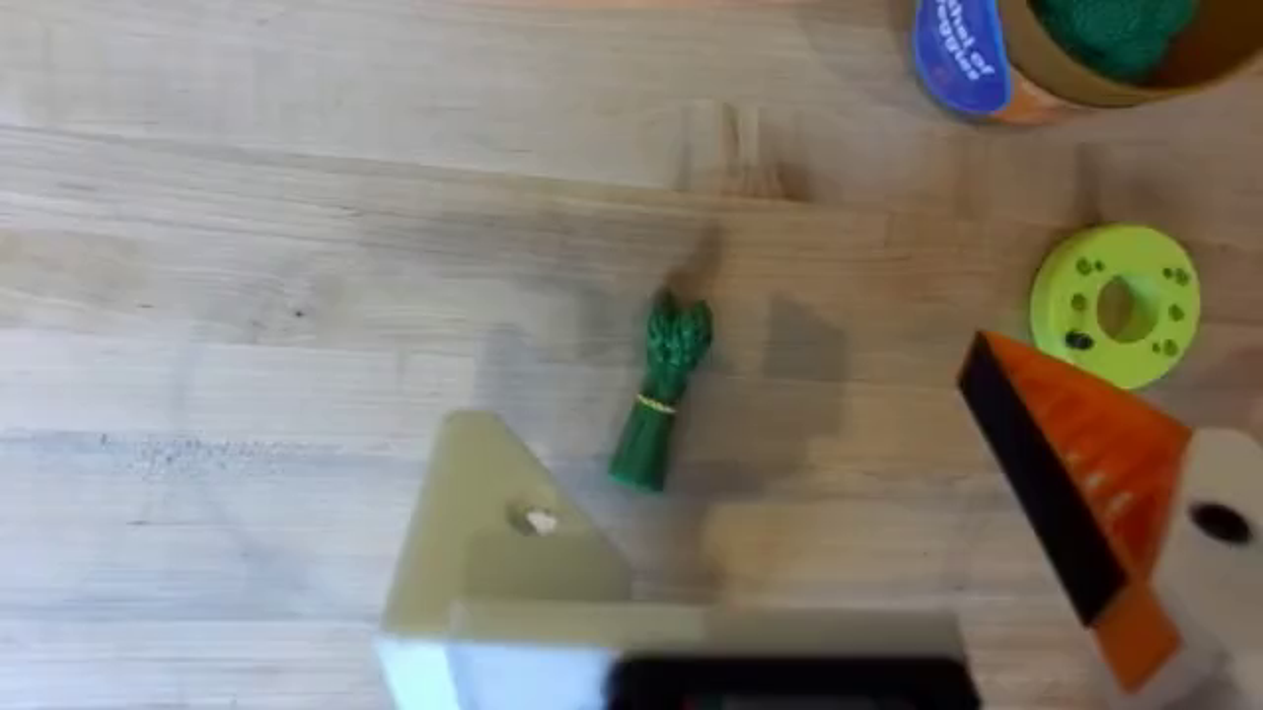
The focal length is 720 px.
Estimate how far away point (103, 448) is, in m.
0.337
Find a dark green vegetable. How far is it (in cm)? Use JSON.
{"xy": [662, 391], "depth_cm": 35.2}
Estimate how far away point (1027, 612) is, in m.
0.403
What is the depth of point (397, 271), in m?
0.357
